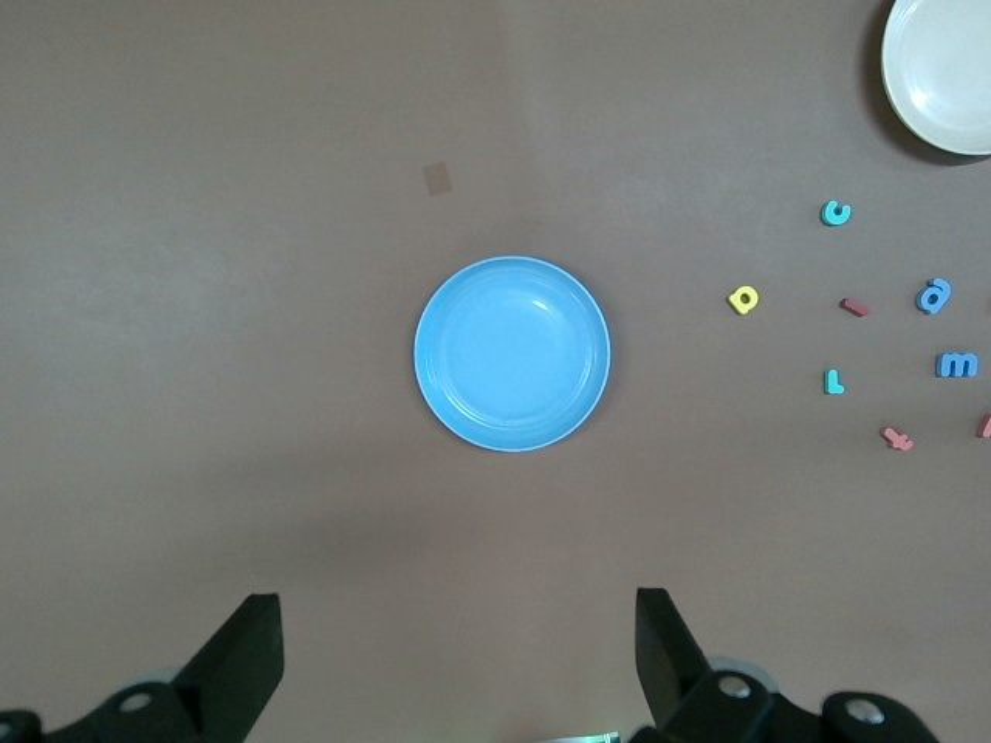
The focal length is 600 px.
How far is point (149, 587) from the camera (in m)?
0.671
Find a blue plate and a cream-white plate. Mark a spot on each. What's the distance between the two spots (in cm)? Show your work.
Blue plate: at (511, 353), depth ≈ 62.1 cm
Cream-white plate: at (945, 68), depth ≈ 58.0 cm
Gap in the image plane ≈ 50.4 cm
Depth gap = 62.1 - 58.0 = 4.1 cm
Straight-line distance = √(gap in the image plane² + depth gap²) = √(50.4² + 4.1²) = 50.6 cm
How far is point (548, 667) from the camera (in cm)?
67.6
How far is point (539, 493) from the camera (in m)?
0.649
